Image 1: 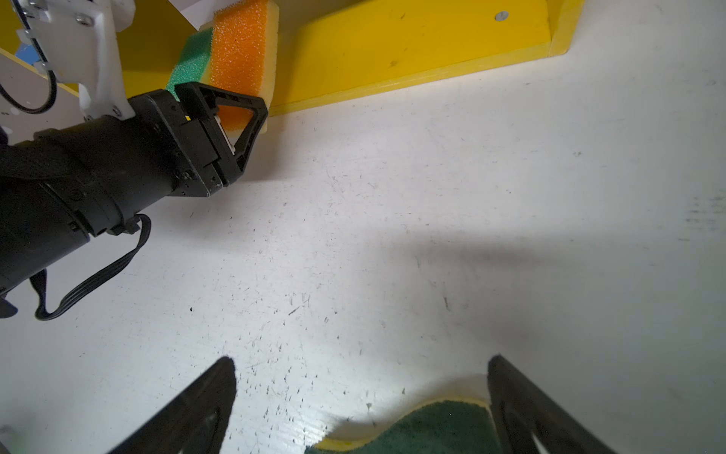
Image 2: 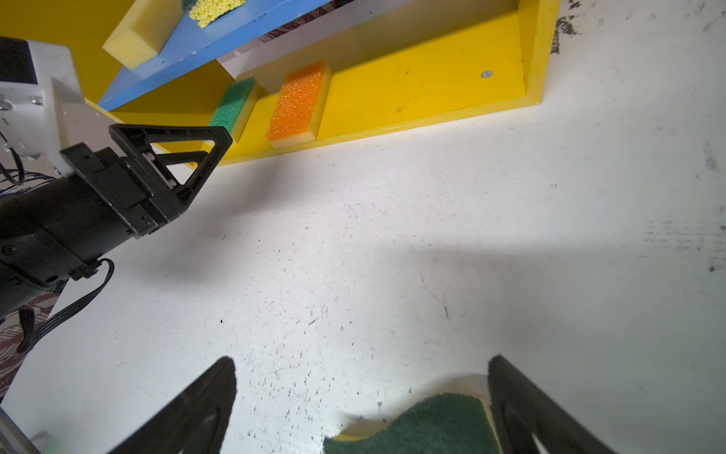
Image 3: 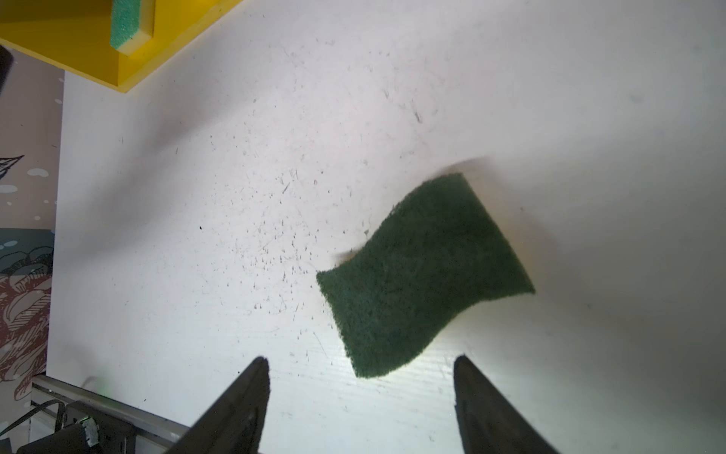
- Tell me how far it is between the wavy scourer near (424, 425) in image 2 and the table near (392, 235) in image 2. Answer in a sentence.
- It comes to 5.3 inches.
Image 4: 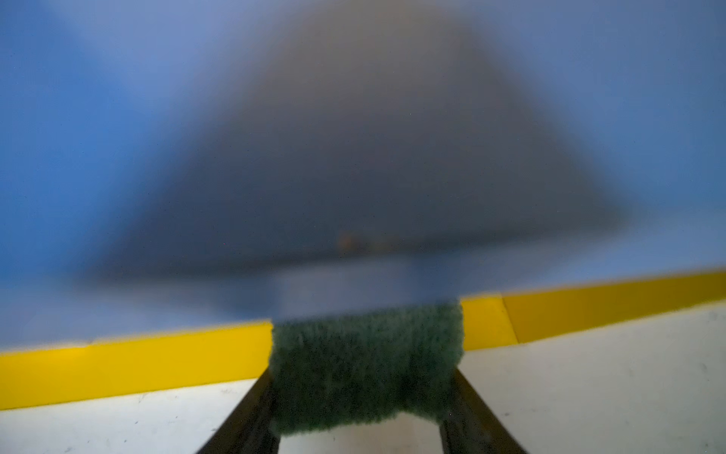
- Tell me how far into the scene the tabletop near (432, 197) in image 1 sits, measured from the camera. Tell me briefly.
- Estimated at 7.6 inches.
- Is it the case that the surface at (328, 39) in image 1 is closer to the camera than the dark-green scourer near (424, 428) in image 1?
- Nope
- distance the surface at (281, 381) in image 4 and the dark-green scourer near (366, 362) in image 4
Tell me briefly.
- About 1.0 inches.
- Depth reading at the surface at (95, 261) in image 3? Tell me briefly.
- Close to 15.8 inches.
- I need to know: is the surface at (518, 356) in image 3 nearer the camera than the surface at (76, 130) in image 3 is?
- Yep
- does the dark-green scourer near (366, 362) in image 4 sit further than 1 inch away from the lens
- Yep
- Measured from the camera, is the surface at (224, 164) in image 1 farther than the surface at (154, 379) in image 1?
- Nope
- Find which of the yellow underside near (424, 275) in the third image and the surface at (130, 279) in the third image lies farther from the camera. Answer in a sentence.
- The more distant is the surface at (130, 279) in the third image.
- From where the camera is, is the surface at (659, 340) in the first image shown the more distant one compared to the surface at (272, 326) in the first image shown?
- Nope
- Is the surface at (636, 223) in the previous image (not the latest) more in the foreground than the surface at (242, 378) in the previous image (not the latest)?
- Nope
